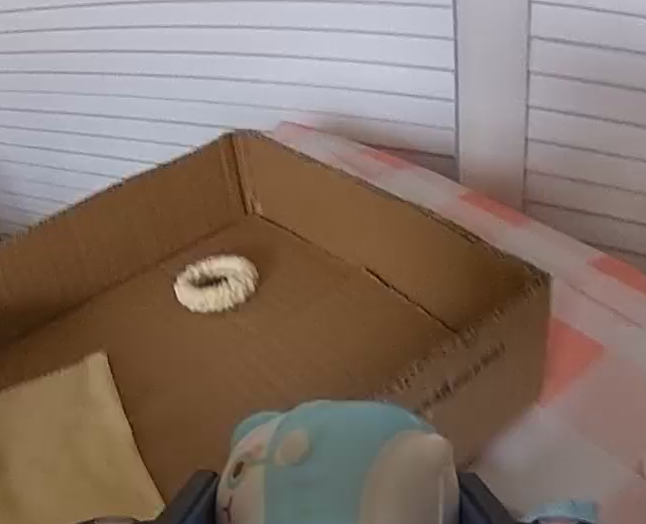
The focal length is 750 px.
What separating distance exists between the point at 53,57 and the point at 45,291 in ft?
1.432

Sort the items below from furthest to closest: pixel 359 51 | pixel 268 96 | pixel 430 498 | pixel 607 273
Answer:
1. pixel 268 96
2. pixel 359 51
3. pixel 607 273
4. pixel 430 498

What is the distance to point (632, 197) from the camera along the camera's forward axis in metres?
0.491

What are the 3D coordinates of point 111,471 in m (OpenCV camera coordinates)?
(-0.096, 0.094, 0.318)

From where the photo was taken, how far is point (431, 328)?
38.2 cm

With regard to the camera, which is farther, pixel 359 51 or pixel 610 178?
pixel 359 51

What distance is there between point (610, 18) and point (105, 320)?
0.365m

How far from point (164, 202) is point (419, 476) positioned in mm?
366

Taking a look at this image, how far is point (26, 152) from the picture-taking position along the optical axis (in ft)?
2.902

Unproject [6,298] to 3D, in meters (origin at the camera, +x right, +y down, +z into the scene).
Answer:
(-0.186, 0.020, 0.411)

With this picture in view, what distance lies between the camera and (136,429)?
0.348 meters

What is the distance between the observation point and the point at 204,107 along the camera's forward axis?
2.282 feet

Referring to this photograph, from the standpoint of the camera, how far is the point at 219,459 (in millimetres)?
324

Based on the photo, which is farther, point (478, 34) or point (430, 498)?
point (478, 34)

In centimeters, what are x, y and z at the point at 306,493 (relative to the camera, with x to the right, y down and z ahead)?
(-0.3, 3.9, 12.1)

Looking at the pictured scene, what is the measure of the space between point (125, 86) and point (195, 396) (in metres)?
0.465

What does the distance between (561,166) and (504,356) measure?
25.0 cm

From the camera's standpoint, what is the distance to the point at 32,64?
30.98 inches

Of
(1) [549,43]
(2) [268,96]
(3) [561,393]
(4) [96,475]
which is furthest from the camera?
(2) [268,96]

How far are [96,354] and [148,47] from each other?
0.394 meters

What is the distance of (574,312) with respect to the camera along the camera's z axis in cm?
40.1

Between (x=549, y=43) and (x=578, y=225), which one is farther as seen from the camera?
(x=578, y=225)

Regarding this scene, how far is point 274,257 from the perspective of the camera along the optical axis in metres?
0.458
